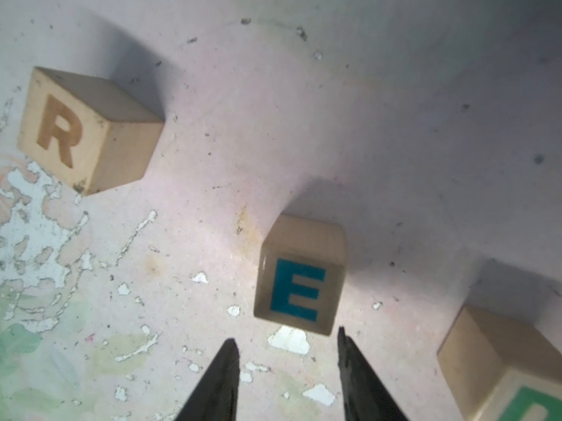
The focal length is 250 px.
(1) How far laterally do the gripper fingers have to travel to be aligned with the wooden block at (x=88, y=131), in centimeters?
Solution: Left: 6.4 centimeters.
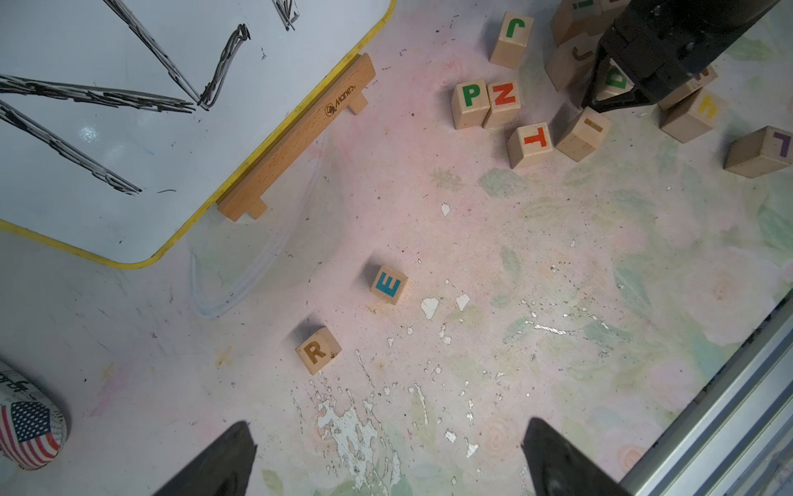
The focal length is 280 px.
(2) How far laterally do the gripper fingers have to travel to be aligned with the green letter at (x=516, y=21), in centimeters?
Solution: Right: 12.8 centimeters.
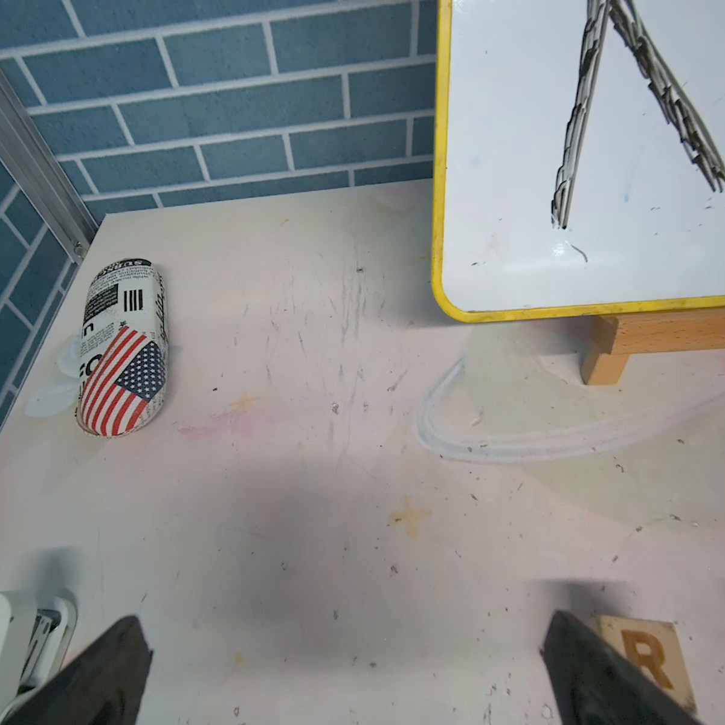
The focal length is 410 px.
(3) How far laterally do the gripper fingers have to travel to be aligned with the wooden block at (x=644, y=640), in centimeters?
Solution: Right: 12.4 centimeters.
